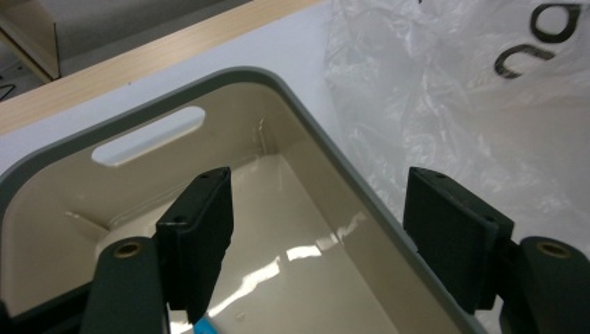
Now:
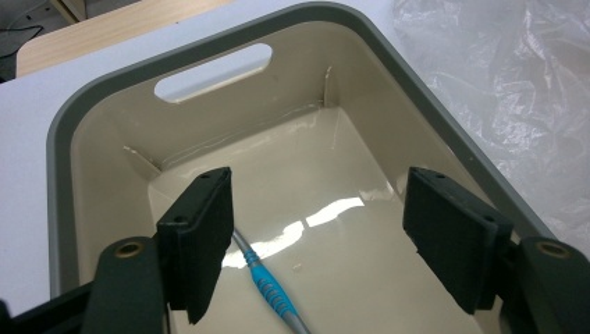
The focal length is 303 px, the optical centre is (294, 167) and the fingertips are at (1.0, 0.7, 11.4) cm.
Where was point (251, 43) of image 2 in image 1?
[182, 107]
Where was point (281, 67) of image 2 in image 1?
[216, 124]
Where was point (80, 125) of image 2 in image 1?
[13, 200]
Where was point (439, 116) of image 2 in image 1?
[342, 166]
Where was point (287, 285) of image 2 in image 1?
out of view
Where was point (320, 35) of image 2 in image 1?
[246, 94]
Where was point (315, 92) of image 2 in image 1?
[254, 142]
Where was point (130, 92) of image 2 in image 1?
[65, 162]
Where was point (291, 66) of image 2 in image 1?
[225, 122]
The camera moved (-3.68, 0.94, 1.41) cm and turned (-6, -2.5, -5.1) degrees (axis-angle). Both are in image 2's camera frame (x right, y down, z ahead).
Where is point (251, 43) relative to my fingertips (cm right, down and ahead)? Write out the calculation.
In image 1: (182, 107)
Lens distortion: small
Without the rotation = (182, 107) rotated by (6, 2.5, 5.1) degrees = (201, 65)
Shift in x = 201 - 251 = -50 px
Pixels from centre = 201 - 294 = -93 px
Depth = (focal length * move right - pixels from centre * move ahead) / shift = (303 * (-3.68) - (-93) * 1.41) / (-50) = (-1115.04 - (-131.13)) / (-50) = -983.91 / (-50) = 19.7 cm
Right of the camera = (x - centre x) * depth / focal length = (251 - 294) * 19.7 / 303 = -2.8 cm
Down from the camera = (y - centre y) * depth / focal length = (43 - 167) * 19.7 / 303 = -8.1 cm
Offset = (right, down, depth) - fingertips = (-2.8, -8.1, 19.7) - (1.0, 0.7, 11.4) = (-3.8, -8.8, 8.3) cm
Would the fingertips close on that exact spot? no
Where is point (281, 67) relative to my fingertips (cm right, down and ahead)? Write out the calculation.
In image 1: (216, 124)
Lens distortion: small
Without the rotation = (216, 124) rotated by (6, 2.5, 5.1) degrees = (234, 85)
Shift in x = 234 - 281 = -47 px
Pixels from centre = 234 - 294 = -60 px
Depth = (focal length * move right - pixels from centre * move ahead) / shift = (303 * (-3.68) - (-60) * 1.41) / (-47) = (-1115.04 - (-84.6)) / (-47) = -1030.44 / (-47) = 21.9 cm
Right of the camera = (x - centre x) * depth / focal length = (281 - 294) * 21.9 / 303 = -0.9 cm
Down from the camera = (y - centre y) * depth / focal length = (67 - 167) * 21.9 / 303 = -7.2 cm
Offset = (right, down, depth) - fingertips = (-0.9, -7.2, 21.9) - (1.0, 0.7, 11.4) = (-1.9, -7.9, 10.5) cm
Would the fingertips close on that exact spot? no
